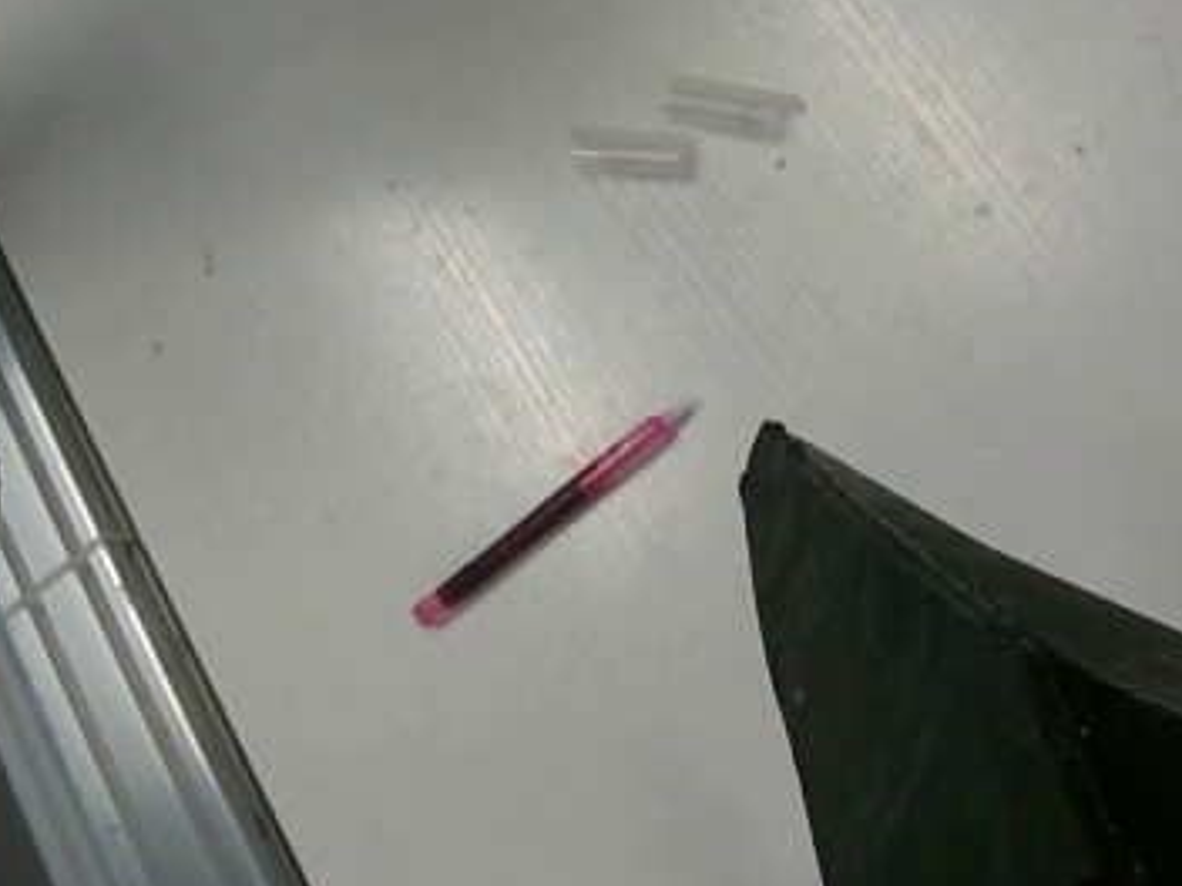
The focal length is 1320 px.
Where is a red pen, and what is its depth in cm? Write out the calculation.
Location: (646, 441)
Endpoints: (418, 620), (692, 404)
Apparent size = √((692 - 418)² + (620 - 404)²) = 349 px
Real size ≈ 12.1 cm
Distance from the camera = focal length · real size / apparent size = 1320 · 12.1 / 349 = 45.8 cm
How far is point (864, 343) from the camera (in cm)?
41.1
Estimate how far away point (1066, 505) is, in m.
0.380
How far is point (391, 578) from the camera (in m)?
0.472
